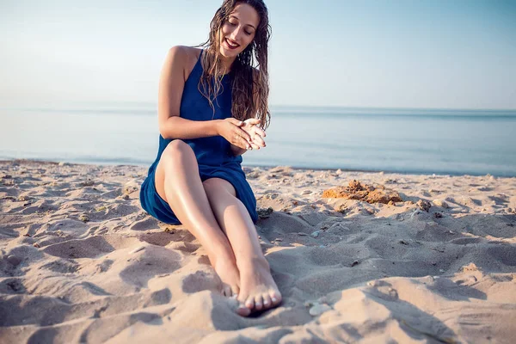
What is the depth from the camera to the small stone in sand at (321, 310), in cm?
168.3
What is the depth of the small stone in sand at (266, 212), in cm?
331.0
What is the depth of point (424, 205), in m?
3.529
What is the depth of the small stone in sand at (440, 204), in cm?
383.4
